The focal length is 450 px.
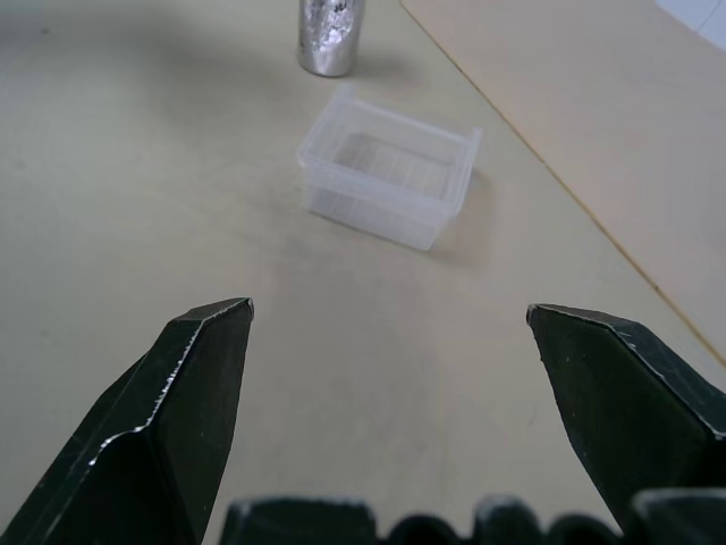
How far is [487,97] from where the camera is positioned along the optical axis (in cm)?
39.9

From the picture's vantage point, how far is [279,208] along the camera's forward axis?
283mm

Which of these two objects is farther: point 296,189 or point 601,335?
point 296,189

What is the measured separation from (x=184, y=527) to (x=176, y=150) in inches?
10.89

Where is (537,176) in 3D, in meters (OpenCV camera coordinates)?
(0.138, -0.074, 0.345)

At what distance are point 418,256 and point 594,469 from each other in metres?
0.205

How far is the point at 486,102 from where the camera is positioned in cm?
39.4

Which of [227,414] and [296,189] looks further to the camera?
[296,189]

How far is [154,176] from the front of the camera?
28.0 centimetres

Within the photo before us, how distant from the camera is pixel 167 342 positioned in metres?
0.071

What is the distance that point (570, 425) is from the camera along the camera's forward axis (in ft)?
0.282

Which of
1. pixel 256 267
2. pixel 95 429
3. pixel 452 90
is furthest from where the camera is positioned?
pixel 452 90

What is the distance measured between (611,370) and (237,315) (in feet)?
0.228

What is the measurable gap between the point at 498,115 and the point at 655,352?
0.358 m

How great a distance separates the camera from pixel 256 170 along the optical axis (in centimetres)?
29.8

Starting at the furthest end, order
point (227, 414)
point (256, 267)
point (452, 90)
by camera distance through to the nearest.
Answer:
1. point (452, 90)
2. point (256, 267)
3. point (227, 414)

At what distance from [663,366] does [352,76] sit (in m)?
0.365

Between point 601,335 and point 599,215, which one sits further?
point 599,215

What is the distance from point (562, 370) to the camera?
0.089 meters

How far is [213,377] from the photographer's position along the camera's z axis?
0.250ft

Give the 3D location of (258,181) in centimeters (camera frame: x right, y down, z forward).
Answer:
(-6.5, -6.0, 29.3)

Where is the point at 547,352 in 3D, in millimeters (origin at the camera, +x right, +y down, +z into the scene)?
(41, 17, 96)
